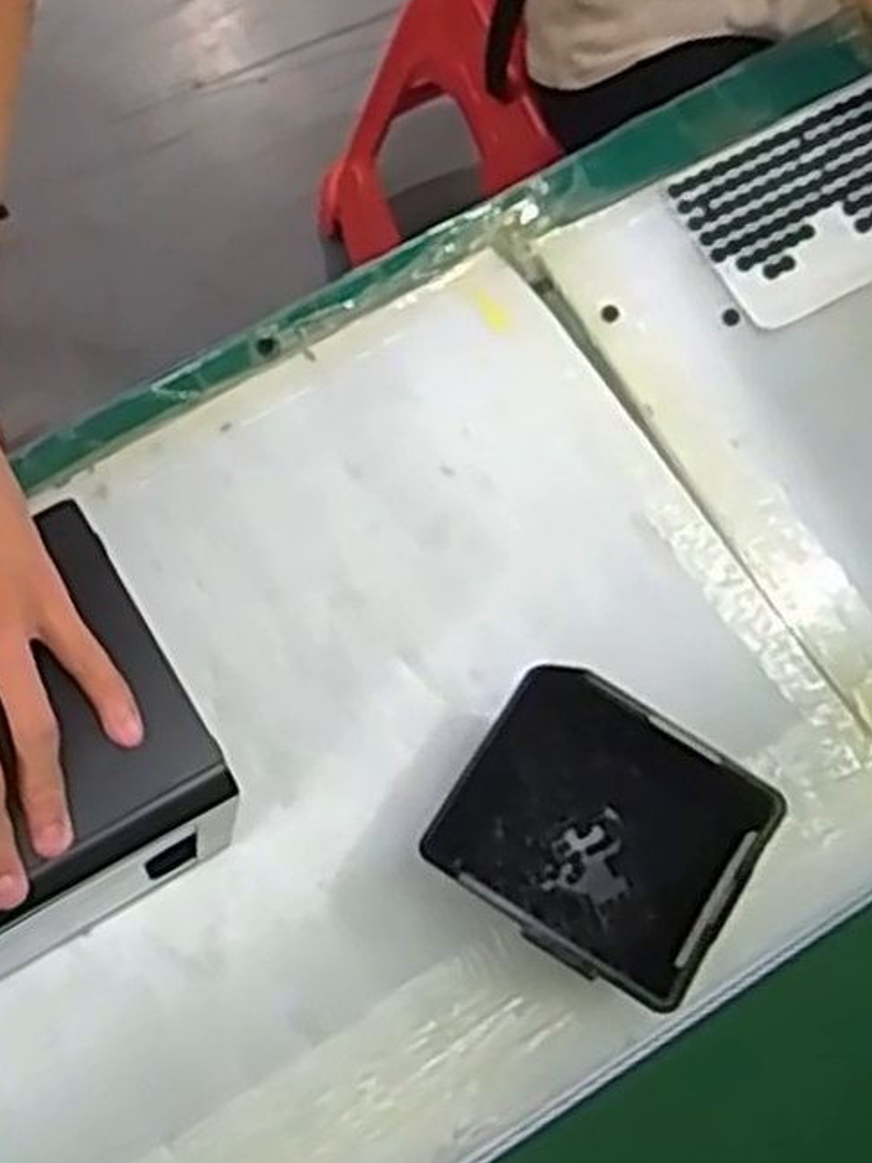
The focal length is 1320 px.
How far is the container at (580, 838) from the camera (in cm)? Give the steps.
Edges: (474, 753), (732, 912)
Actual span ≈ 14.6 cm
Apparent span = √((732 − 474)² + (912 − 753)²) = 303 px
Distance = focal length × actual span / apparent span = 1320 × 14.6 / 303 = 63.6 cm
